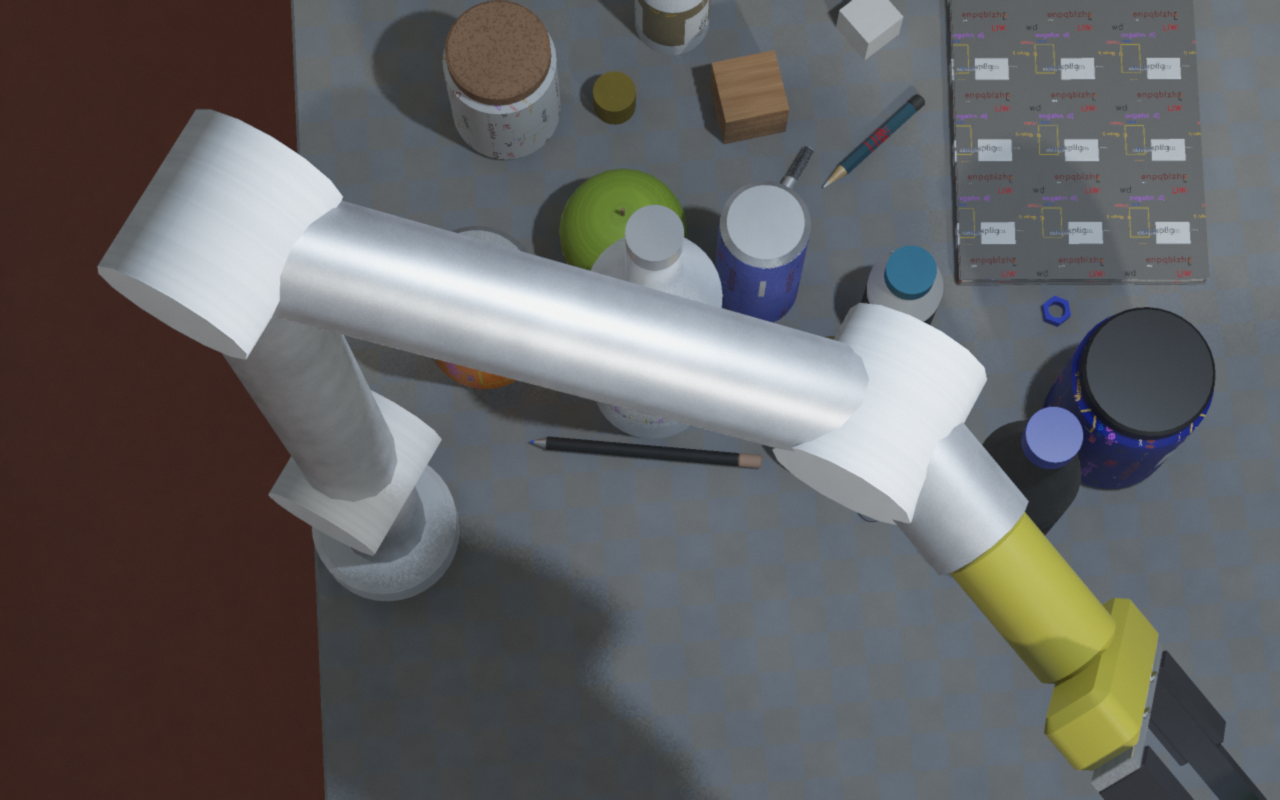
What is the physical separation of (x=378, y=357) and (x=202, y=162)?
2.056ft

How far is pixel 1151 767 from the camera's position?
3.451ft

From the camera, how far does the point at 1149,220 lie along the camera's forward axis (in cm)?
157.3

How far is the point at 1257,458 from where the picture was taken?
5.084 feet

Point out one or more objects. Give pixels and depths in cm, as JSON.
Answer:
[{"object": "block", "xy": [749, 97], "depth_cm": 156.4}, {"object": "nut", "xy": [1059, 303], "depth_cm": 156.8}]

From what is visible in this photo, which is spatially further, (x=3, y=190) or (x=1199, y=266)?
(x=3, y=190)

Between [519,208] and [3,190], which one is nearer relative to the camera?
[519,208]

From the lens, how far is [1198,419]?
4.699ft

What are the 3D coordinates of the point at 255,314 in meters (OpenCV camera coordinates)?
(-0.146, -0.032, 0.949)

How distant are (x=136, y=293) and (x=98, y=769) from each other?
1.466 meters

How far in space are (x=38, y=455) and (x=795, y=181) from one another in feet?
3.568

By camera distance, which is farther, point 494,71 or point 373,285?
point 494,71

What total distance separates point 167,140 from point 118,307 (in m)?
0.178

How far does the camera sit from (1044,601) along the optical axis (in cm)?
107.2

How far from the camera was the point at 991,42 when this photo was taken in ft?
5.256

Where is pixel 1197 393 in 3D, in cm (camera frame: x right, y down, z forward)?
(31.6, -0.4, 141.7)

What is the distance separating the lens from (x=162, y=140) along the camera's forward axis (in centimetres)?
248.9

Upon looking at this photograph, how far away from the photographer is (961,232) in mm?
1571
